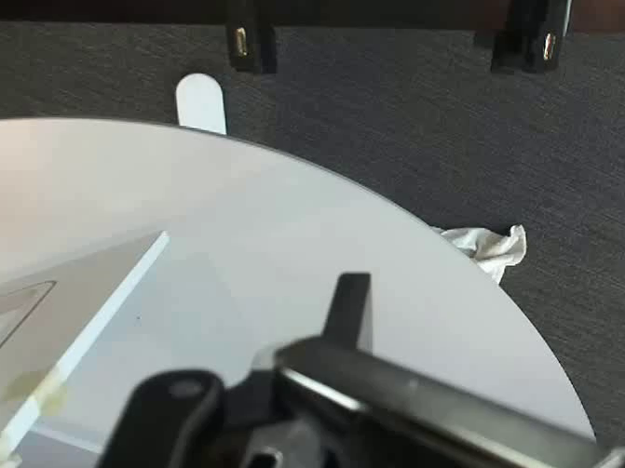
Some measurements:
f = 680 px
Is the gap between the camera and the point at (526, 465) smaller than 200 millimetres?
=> Yes.
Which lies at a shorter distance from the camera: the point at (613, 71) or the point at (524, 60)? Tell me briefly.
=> The point at (524, 60) is nearer.
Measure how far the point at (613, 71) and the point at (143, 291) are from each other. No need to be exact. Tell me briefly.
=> About 1114 millimetres.
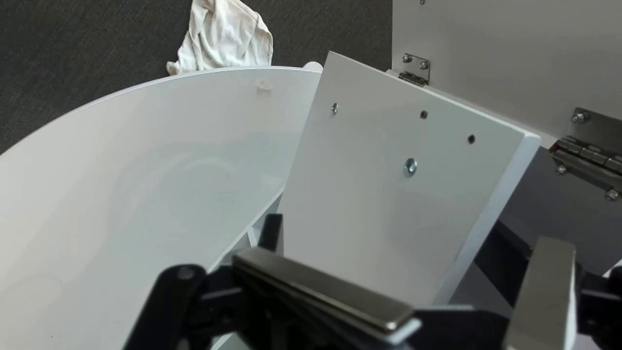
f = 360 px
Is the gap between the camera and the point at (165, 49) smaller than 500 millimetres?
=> No.
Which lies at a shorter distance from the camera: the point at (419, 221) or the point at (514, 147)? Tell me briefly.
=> The point at (514, 147) is nearer.
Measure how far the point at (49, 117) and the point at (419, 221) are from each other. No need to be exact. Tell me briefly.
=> About 1278 millimetres.
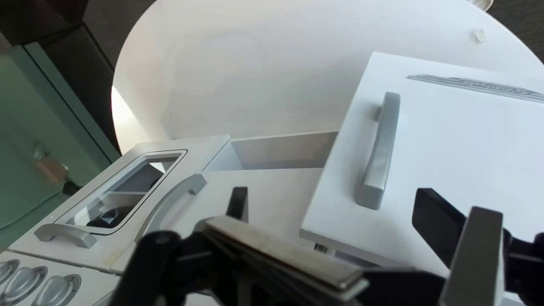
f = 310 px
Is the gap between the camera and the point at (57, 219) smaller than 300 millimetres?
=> No.
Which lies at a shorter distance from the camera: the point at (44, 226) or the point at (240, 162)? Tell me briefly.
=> The point at (44, 226) is nearer.
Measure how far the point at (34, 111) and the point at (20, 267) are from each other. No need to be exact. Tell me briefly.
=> About 2021 millimetres.
